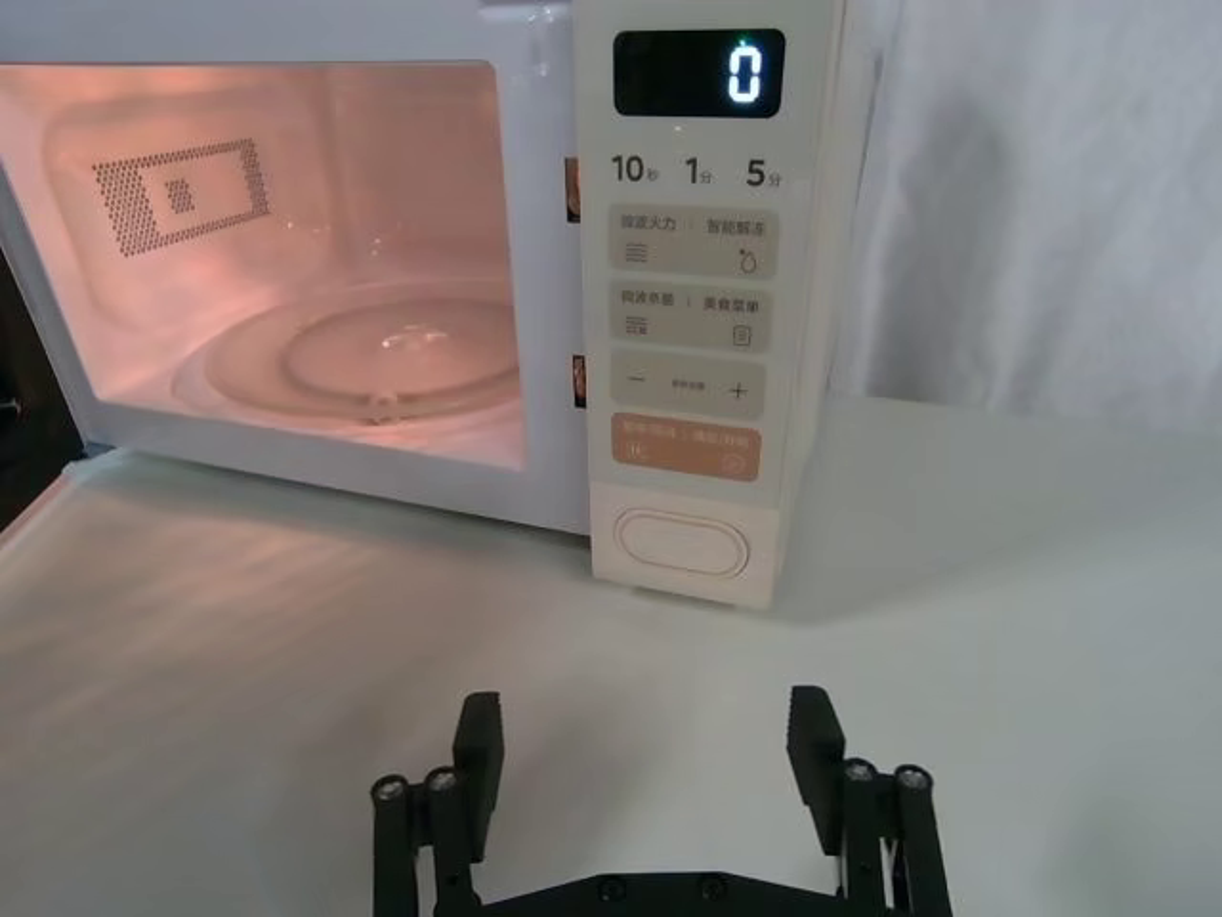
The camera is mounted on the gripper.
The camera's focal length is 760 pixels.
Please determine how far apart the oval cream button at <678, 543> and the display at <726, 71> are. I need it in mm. 177 mm
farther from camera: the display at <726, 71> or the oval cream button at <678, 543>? the oval cream button
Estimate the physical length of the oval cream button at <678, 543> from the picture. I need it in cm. 5.6 cm
